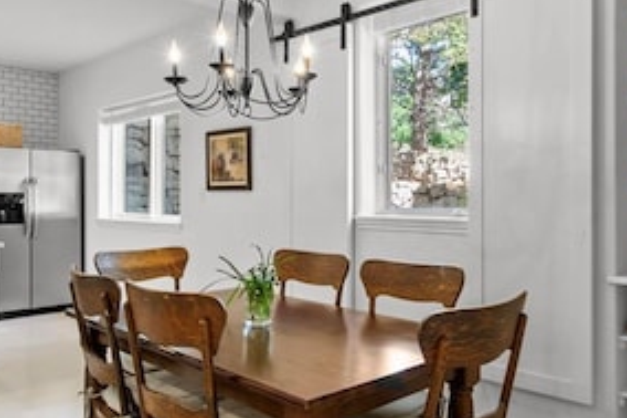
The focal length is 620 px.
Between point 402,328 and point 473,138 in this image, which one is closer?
point 402,328

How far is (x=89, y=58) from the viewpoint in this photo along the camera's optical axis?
6602 mm

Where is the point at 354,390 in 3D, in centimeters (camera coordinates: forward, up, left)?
(167, -48, -11)

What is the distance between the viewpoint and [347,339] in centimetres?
218

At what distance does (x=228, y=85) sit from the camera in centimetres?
245

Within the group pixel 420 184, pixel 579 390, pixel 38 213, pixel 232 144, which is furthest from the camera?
pixel 38 213

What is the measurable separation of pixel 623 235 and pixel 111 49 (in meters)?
5.17

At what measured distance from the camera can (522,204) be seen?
2980mm

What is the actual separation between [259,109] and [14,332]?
3158 millimetres

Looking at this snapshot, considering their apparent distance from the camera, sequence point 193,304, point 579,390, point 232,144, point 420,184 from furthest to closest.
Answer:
point 232,144 → point 420,184 → point 579,390 → point 193,304

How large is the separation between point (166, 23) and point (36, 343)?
2.87 metres

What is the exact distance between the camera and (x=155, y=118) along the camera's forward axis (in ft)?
19.6

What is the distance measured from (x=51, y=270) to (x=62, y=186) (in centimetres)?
88

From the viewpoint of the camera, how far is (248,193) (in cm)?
453

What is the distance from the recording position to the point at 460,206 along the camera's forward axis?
11.3 ft

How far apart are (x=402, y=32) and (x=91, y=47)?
3.66m

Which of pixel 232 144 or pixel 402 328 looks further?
pixel 232 144

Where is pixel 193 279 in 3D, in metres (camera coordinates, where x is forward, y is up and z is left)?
(5.13, -0.57, 0.97)

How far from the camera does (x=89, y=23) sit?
5256 millimetres

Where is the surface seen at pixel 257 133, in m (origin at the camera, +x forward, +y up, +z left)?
(4.43, 0.54, 0.39)

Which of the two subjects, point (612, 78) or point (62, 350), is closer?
point (612, 78)

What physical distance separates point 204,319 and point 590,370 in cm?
191

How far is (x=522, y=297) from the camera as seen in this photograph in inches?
69.0
